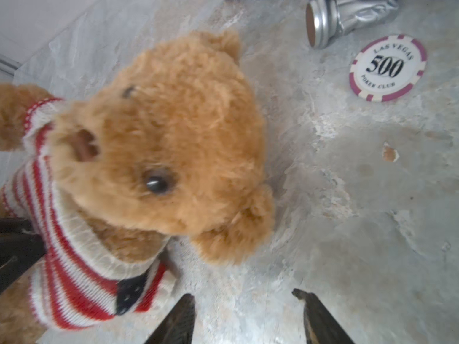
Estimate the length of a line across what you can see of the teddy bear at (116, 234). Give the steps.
Actual span ≈ 14.3 cm
Opposite edges: (84, 101), (136, 312)
Apparent span = √((136 − 84)² + (312 − 101)²) = 217 px
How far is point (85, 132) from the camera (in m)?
0.104
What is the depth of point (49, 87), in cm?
38.7
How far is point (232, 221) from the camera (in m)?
0.116
